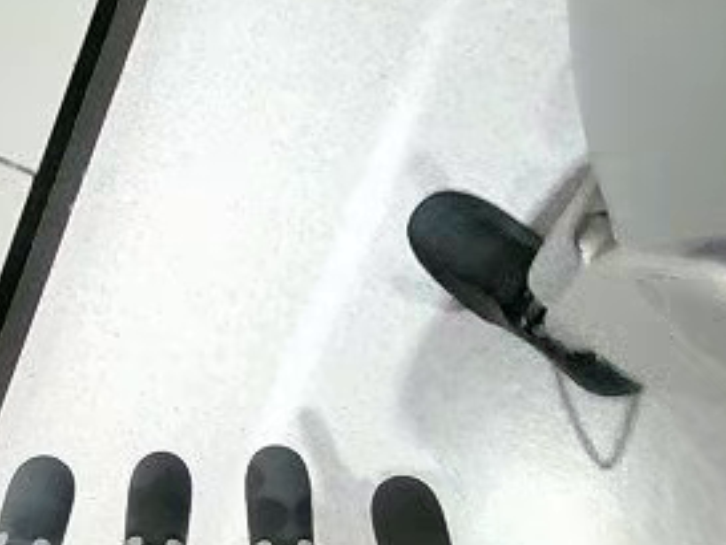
depth to the pale speckled floor at (328, 128) ... 64 centimetres.
